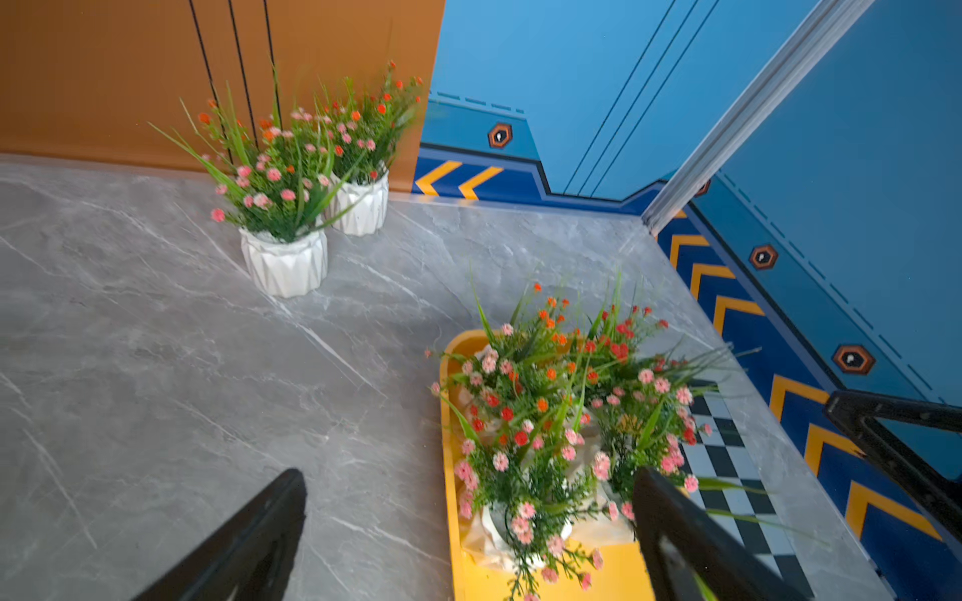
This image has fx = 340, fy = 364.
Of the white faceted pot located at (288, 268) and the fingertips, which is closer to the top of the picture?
The white faceted pot located at (288, 268) is closer to the top edge than the fingertips.
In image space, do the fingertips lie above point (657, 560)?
Yes.
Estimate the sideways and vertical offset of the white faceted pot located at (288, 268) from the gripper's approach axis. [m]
It's 0.202 m to the left and 0.056 m down in the gripper's frame.
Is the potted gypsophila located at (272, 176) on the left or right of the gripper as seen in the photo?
Left, as far as I can tell.
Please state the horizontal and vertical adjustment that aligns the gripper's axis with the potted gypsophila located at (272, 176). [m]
To center the potted gypsophila located at (272, 176) on the tool axis, the gripper moves 0.173 m to the left and 0.041 m up.
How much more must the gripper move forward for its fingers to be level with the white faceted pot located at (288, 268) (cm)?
Roughly 28.4 cm.
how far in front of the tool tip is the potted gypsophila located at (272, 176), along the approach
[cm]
Approximately 24.3 cm.
